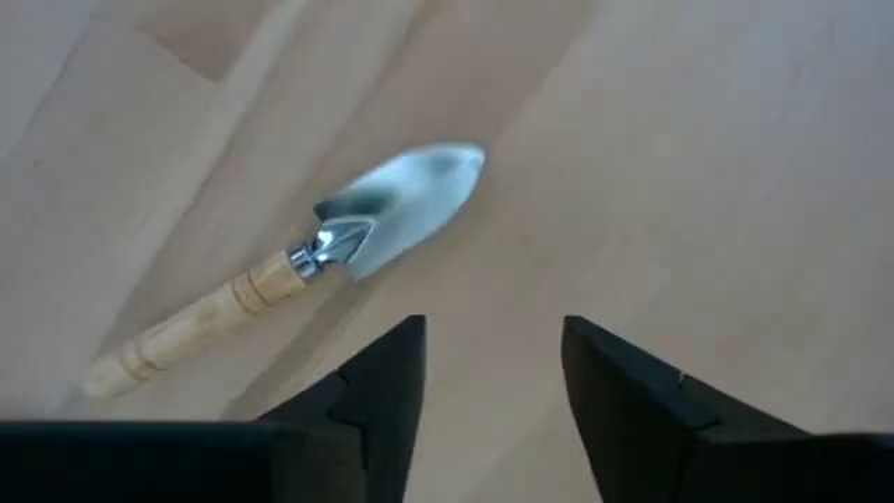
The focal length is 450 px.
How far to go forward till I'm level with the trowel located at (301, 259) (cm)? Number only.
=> 7.5
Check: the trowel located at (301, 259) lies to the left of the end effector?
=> yes
